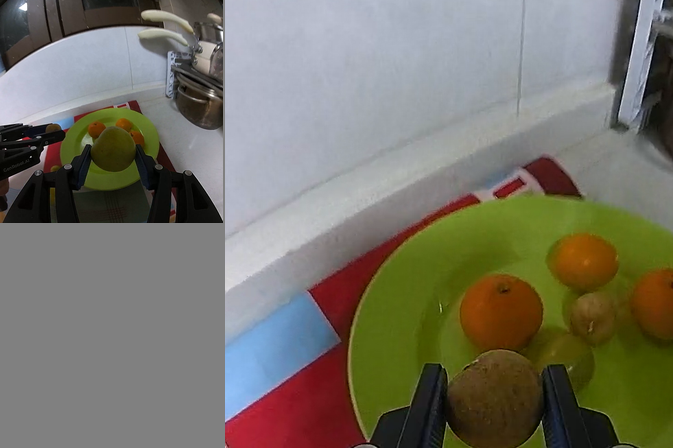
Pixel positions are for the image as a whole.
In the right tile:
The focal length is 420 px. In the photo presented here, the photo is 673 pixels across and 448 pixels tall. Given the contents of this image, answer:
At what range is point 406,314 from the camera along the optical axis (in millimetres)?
220

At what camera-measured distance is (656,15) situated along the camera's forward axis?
29.9 cm

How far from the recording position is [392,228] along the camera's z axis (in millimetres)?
267

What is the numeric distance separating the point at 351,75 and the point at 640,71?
257 millimetres

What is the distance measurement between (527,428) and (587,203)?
0.663 feet

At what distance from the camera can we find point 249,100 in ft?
0.599

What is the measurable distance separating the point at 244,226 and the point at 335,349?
84mm

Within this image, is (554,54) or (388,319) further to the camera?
(554,54)

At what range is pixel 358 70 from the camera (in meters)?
0.216

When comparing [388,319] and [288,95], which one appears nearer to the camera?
[288,95]

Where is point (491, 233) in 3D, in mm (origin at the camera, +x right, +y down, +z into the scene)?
(27, 6, 265)

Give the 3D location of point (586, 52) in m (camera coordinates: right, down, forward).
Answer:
(0.117, -0.155, 0.339)

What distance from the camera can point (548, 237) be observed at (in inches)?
10.36

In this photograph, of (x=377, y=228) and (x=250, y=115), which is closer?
(x=250, y=115)

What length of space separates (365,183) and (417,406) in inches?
7.01

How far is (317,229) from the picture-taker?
0.766 feet

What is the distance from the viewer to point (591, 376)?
0.184m
